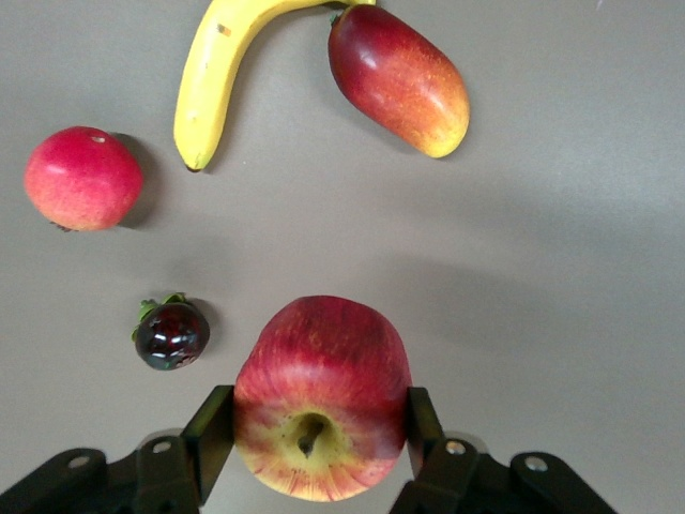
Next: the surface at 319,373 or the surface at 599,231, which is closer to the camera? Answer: Between the surface at 599,231 and the surface at 319,373, the nearer to the camera turns out to be the surface at 319,373.
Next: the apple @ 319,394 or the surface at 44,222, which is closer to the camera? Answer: Between the surface at 44,222 and the apple @ 319,394, the nearer to the camera turns out to be the apple @ 319,394.
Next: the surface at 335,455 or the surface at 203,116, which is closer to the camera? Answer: Between the surface at 203,116 and the surface at 335,455, the nearer to the camera turns out to be the surface at 335,455.
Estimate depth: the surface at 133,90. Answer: The distance from the camera to the surface at 133,90 is 0.338 meters.
